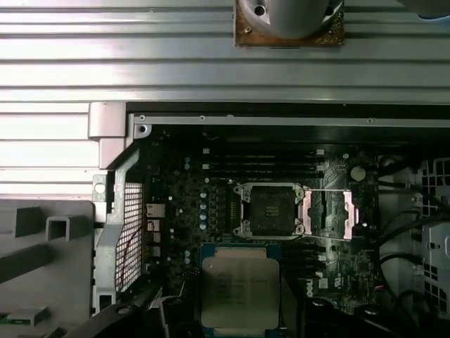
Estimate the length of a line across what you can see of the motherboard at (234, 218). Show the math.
True size: about 30.1 cm
Edge pixels: (147, 210), (377, 232)
Size in the image = sqrt((377 - 147)^2 + (232 - 210)^2) = 231 px
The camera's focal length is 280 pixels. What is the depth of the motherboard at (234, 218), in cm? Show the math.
Distance = focal length * true size / size in the image = 280 * 30.1 / 231 = 36.5 cm
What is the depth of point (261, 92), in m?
0.402
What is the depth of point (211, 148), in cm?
37.3
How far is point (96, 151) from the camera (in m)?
0.403
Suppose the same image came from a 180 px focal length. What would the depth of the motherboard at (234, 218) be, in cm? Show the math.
Distance = focal length * true size / size in the image = 180 * 30.1 / 231 = 23.5 cm
